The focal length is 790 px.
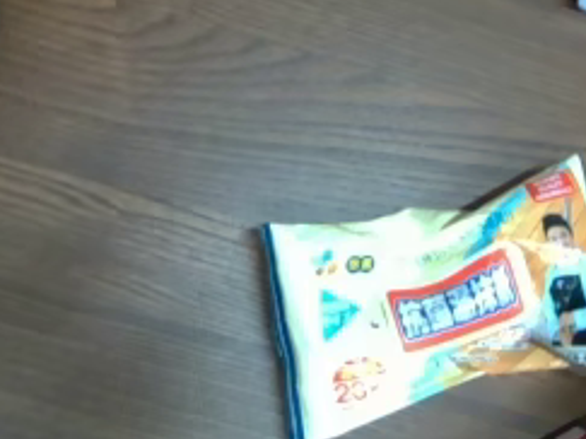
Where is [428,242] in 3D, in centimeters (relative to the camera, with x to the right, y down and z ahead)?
(8.5, 1.4, 49.9)

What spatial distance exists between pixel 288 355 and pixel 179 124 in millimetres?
161

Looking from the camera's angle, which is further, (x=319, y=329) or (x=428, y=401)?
(x=428, y=401)

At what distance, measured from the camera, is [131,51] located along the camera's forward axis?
50.3cm

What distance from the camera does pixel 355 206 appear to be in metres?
0.518

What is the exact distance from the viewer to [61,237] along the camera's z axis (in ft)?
1.590

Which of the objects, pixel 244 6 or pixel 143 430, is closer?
pixel 143 430

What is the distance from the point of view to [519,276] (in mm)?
481

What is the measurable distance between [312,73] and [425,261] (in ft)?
0.475

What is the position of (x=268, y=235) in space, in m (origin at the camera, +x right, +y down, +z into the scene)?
(-0.015, 0.009, 0.491)

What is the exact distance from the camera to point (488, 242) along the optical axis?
1.607 feet

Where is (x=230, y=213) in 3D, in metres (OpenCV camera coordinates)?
(-0.040, -0.004, 0.504)

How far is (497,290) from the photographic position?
480 mm

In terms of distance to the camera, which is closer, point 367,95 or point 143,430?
point 143,430

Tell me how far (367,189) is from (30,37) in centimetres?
24.1

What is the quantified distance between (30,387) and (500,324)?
28.4 centimetres

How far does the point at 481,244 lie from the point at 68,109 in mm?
273

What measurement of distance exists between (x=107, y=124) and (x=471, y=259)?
24.4 cm

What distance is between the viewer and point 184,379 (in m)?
0.489

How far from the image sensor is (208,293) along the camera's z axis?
49.7cm

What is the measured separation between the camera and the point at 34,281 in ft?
1.573
